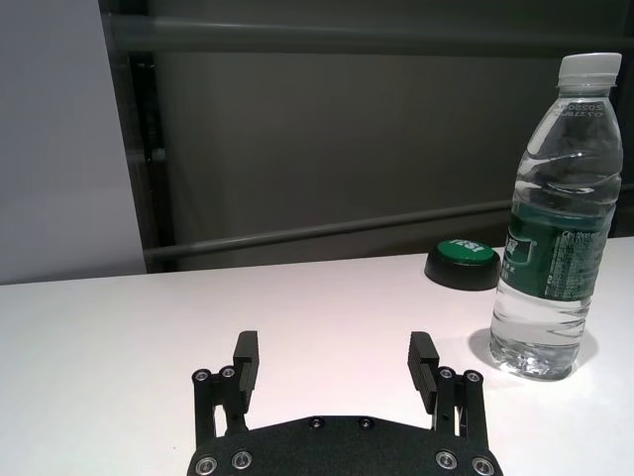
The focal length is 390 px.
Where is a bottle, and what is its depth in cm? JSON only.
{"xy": [555, 228], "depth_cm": 25.8}
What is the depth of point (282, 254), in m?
1.003
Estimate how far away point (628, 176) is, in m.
1.221
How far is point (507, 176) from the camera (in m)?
1.126
